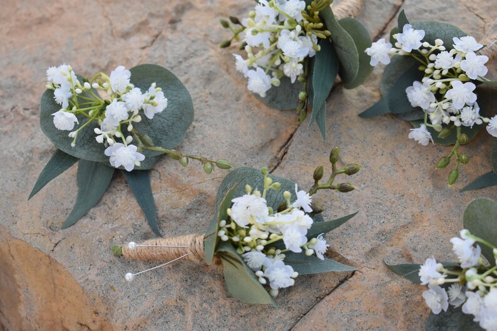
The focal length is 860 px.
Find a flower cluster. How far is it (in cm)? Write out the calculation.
Position in the image: (270, 231)
Opposite edges: (246, 186), (297, 275)
Apparent size = sqrt((297 - 246)**2 + (275 - 186)**2) = 103 px
True size ~ 4.6 cm
Depth = focal length * true size / apparent size = 860 * 4.6 / 103 = 38.4 cm
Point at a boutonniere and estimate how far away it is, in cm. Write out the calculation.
Position in the image: (114, 130)
Opposite edges: (52, 141), (193, 115)
Apparent size = sqrt((193 - 52)**2 + (141 - 115)**2) = 143 px
True size ~ 7.2 cm
Depth = focal length * true size / apparent size = 860 * 7.2 / 143 = 43.3 cm
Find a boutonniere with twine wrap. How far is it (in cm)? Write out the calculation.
Position in the image: (257, 234)
Opposite edges: (126, 275), (355, 213)
Apparent size = sqrt((355 - 126)**2 + (275 - 213)**2) = 237 px
True size ~ 10.8 cm
Depth = focal length * true size / apparent size = 860 * 10.8 / 237 = 39.2 cm
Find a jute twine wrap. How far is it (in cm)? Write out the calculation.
Position in the image: (169, 251)
Opposite edges: (122, 253), (203, 246)
Apparent size = sqrt((203 - 122)**2 + (253 - 246)**2) = 81 px
True size ~ 3.8 cm
Depth = focal length * true size / apparent size = 860 * 3.8 / 81 = 40.3 cm
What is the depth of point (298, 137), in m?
0.456
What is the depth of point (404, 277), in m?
0.391
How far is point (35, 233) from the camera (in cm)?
43.4
